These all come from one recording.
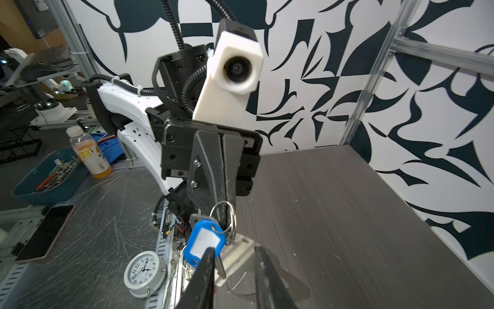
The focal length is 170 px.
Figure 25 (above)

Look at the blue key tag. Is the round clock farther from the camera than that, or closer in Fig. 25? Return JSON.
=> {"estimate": "farther"}
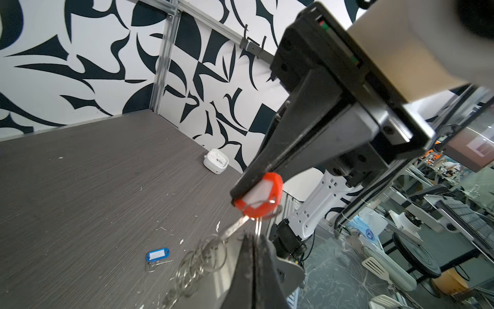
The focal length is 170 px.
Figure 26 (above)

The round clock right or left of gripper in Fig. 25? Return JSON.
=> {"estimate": "left"}
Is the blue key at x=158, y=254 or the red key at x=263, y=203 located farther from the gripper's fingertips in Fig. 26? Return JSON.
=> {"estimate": "blue key"}
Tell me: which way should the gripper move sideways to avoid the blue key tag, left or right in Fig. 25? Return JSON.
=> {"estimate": "right"}
